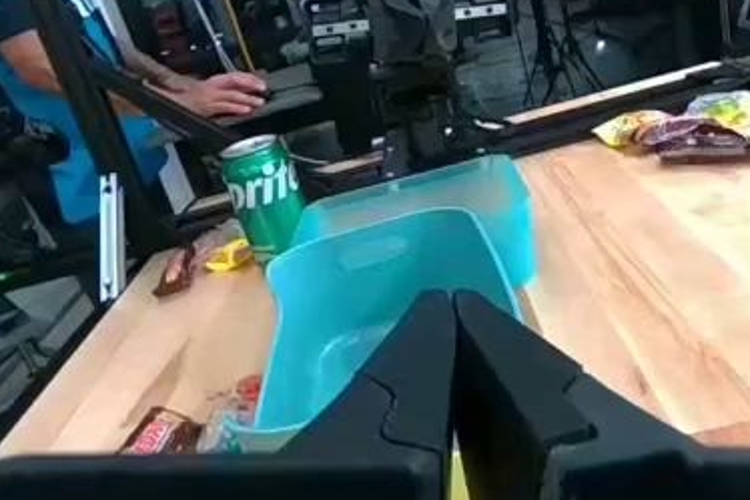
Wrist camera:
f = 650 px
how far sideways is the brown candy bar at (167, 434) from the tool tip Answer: 159 millimeters left
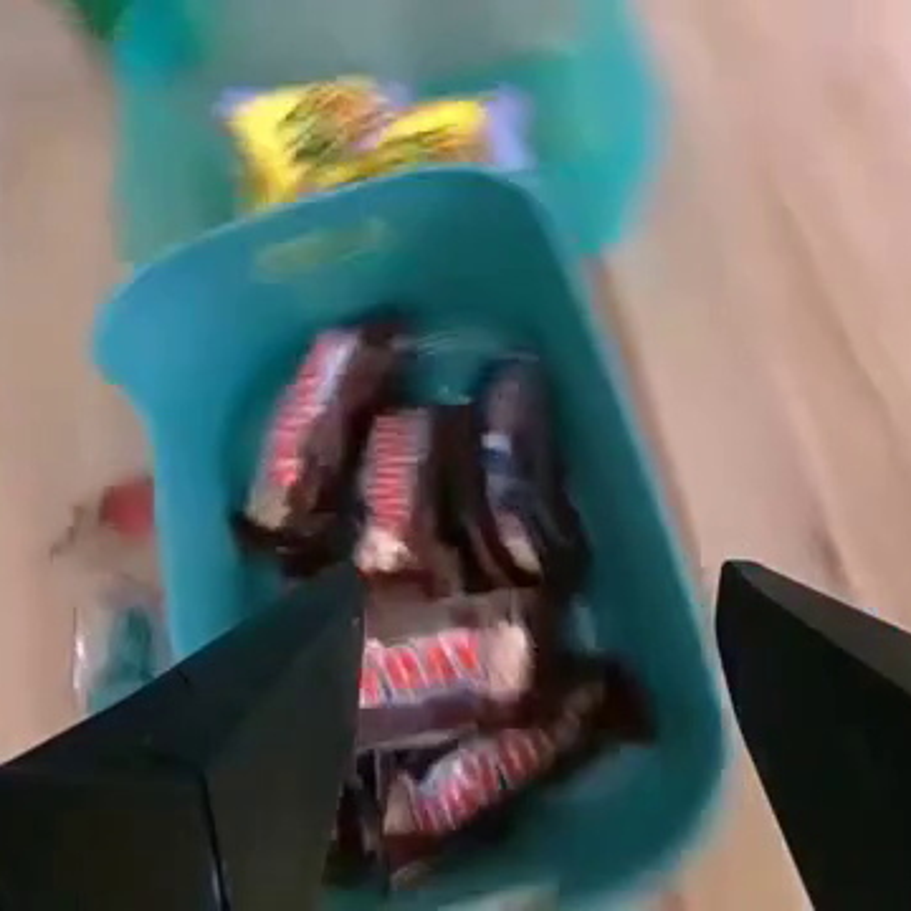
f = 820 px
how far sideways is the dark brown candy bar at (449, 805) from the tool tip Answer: 18 millimeters left
